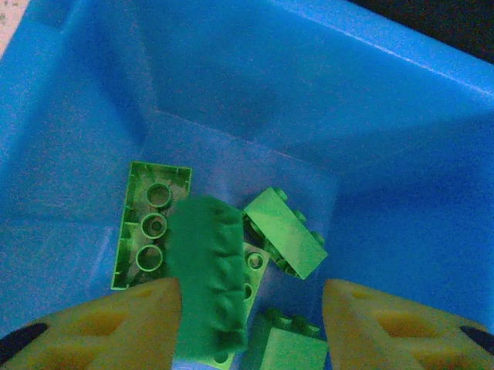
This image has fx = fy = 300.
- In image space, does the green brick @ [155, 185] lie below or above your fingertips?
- above
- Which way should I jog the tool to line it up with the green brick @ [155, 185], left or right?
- left
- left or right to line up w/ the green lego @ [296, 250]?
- right
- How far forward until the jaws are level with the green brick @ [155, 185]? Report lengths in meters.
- 0.068 metres
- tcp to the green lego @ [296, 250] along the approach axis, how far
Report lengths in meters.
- 0.055 metres
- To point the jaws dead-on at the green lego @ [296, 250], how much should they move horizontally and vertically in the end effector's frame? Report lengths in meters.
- 0.023 metres to the right / 0.027 metres down
